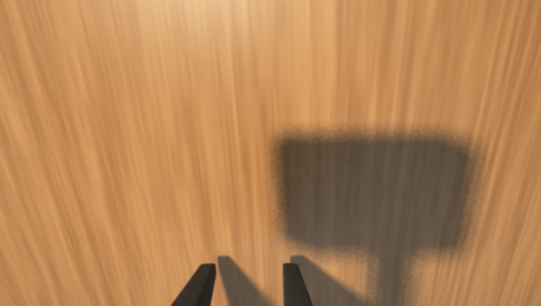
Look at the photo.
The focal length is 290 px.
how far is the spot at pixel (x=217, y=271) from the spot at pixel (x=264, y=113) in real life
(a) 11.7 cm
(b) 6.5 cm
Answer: b
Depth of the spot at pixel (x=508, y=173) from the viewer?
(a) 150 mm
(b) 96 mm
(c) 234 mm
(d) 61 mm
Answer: b
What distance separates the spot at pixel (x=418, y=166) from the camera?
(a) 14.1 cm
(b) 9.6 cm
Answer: b
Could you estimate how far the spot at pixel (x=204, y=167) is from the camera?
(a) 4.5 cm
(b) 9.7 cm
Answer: b
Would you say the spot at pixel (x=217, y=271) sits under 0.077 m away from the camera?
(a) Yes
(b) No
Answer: b
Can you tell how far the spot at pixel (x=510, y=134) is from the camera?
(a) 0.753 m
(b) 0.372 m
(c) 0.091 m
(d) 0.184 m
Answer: c
